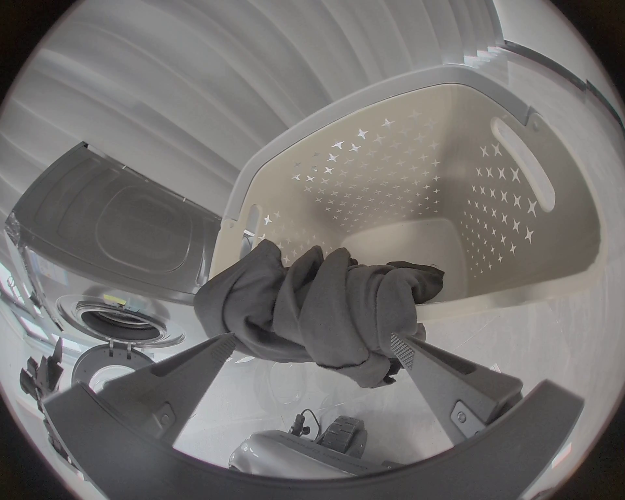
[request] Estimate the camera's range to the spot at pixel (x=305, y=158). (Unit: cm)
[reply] 26.6 cm, roughly.
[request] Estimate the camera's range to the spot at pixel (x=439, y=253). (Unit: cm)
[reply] 34.8 cm, roughly.
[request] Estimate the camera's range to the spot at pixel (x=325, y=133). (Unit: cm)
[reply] 22.1 cm, roughly.
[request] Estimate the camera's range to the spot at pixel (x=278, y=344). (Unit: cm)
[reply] 14.5 cm, roughly.
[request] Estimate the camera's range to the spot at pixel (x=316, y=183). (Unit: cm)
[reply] 32.1 cm, roughly.
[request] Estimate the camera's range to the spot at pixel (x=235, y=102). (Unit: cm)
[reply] 41.2 cm, roughly.
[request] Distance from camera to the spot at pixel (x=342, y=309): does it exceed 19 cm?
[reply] No.
